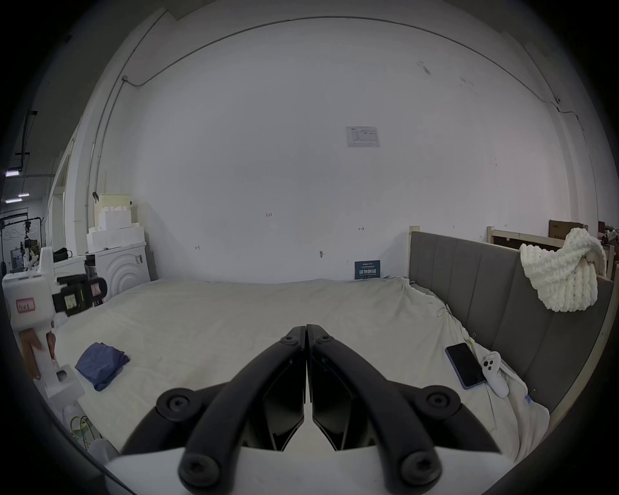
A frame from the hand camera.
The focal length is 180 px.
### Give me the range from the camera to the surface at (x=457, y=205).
1.048 m.

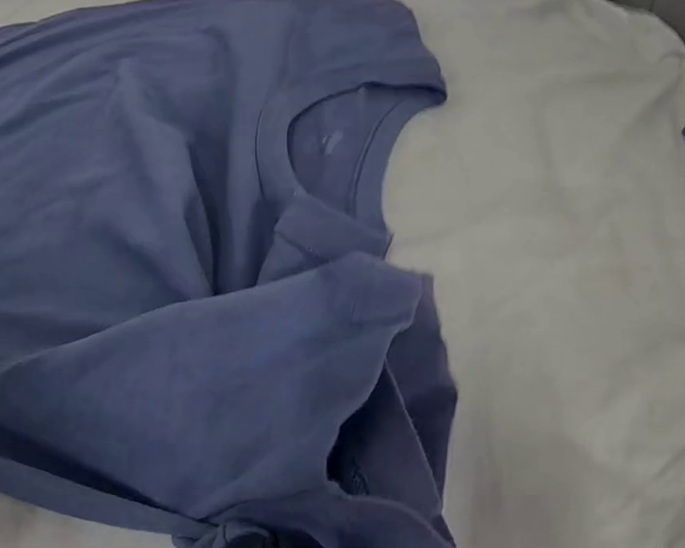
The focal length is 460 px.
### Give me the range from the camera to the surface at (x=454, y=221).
0.229 m.

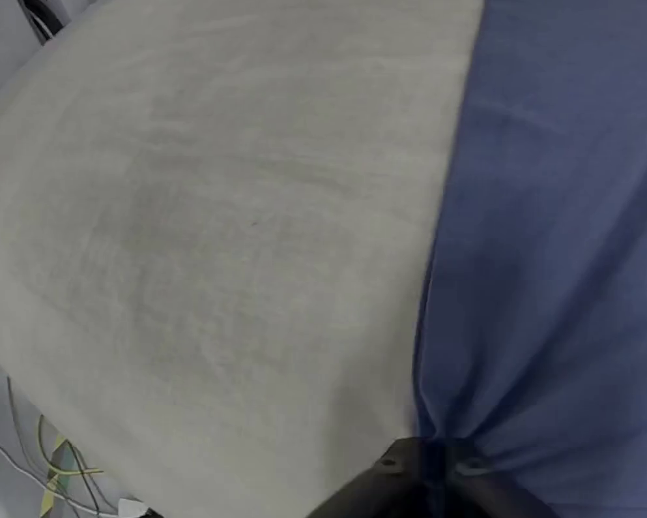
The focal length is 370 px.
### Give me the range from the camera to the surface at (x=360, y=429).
0.111 m.

